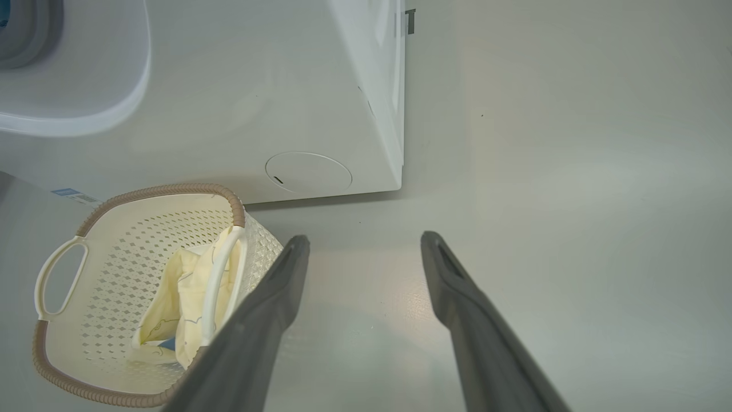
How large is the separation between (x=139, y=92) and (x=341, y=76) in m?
0.185

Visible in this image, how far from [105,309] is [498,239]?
0.528 m

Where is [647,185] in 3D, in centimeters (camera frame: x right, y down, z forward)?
(31.1, -1.9, 29.5)

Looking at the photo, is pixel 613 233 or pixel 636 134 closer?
pixel 613 233

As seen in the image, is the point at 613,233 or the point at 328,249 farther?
the point at 328,249

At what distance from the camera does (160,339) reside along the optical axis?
35.3cm

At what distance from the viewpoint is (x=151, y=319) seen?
0.340 meters

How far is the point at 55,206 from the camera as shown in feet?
2.065

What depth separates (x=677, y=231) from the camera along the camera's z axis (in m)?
0.265

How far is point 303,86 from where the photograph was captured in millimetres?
219

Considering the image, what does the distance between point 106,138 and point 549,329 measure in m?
0.504

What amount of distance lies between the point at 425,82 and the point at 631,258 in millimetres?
364

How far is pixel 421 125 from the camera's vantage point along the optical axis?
431 millimetres

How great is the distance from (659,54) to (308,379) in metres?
0.624

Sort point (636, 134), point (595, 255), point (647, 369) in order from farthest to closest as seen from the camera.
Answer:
point (636, 134) > point (595, 255) > point (647, 369)

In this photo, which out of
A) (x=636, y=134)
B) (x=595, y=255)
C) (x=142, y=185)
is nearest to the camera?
(x=595, y=255)

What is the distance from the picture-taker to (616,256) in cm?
27.4

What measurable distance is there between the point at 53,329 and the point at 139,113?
0.294 metres

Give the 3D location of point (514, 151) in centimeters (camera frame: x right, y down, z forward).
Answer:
(19.6, -6.6, 36.3)

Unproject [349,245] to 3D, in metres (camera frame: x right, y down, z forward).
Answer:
(-0.021, 0.058, 0.376)

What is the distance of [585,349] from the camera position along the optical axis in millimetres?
251

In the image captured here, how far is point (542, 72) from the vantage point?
40.5 centimetres

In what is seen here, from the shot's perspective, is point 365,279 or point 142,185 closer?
point 365,279
